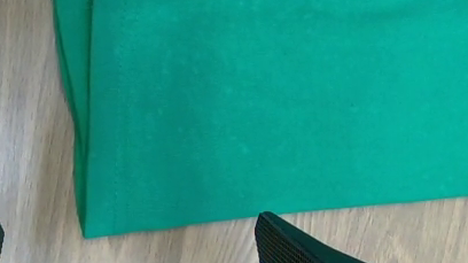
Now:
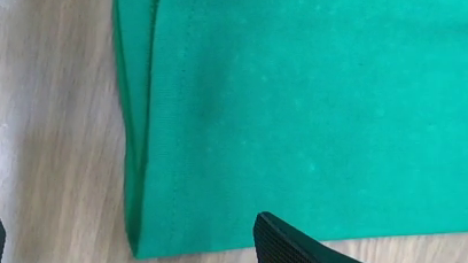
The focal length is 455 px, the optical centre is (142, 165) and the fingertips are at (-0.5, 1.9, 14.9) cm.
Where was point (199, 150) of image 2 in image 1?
[139, 138]
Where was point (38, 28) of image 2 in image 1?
out of view
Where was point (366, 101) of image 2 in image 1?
[292, 87]
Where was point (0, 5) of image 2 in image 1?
out of view
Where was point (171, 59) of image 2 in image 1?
[108, 56]
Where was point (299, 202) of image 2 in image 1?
[234, 182]
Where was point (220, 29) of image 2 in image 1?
[152, 27]
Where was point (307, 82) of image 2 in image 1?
[236, 71]
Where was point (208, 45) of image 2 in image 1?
[141, 42]
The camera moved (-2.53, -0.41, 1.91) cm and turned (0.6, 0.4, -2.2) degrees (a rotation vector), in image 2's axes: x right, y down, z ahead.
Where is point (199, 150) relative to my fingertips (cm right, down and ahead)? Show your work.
Match in image 1: (139, 138)
Lens distortion: small
Corrected for the turn = (139, 138) rotated by (-0.6, -0.4, 2.2) degrees = (137, 143)
Shift in x = 137 - 199 = -62 px
Pixels from centre = 137 - 142 = -5 px
Depth = (focal length × move right - pixels from centre × move ahead) / shift = (455 × (-2.53) - (-5) × 1.91) / (-62) = (-1151.15 - (-9.55)) / (-62) = -1141.6 / (-62) = 18.4 cm
Right of the camera = (x - centre x) × depth / focal length = (199 - 142) × 18.4 / 455 = 2.3 cm
Down from the camera = (y - centre y) × depth / focal length = (150 - 165) × 18.4 / 455 = -0.6 cm
From the fingertips = (right, down, depth) - fingertips = (2.3, -0.6, 18.4) - (-0.5, 1.9, 14.9) = (2.8, -2.5, 3.5) cm
Between the fingers? no
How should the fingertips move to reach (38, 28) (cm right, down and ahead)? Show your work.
Match in image 1: out of view, so can't triangulate
Estimated depth ≈ 17.5 cm
Right of the camera = (x - centre x) × depth / focal length = (38 - 142) × 17.5 / 455 = -4.0 cm
Down from the camera = (y - centre y) × depth / focal length = (28 - 165) × 17.5 / 455 = -5.3 cm
From the fingertips = (right, down, depth) - fingertips = (-4.0, -5.3, 17.5) - (-0.5, 1.9, 14.9) = (-3.5, -7.2, 2.6) cm
Between the fingers? no
